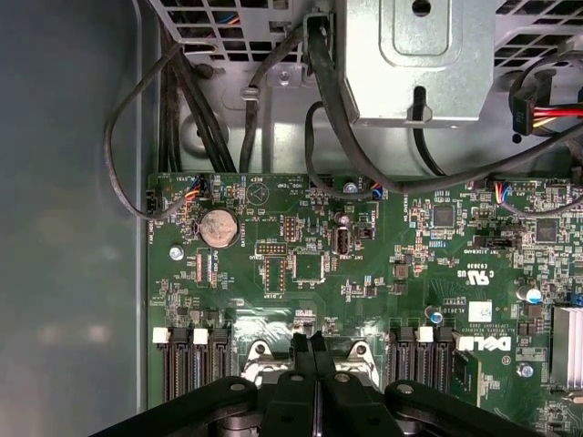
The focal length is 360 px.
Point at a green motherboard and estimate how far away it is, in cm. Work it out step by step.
Pixel: (264, 259)
Edges: (147, 296), (556, 308)
Span in the image = √((556 − 147)² + (308 − 296)²) = 409 px
True span ≈ 22.7 cm
Depth = focal length × true span ÷ span in the image = 360 × 22.7 ÷ 409 = 20.0 cm
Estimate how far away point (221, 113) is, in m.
0.213
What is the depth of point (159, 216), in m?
0.182
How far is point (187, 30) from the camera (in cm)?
16.6
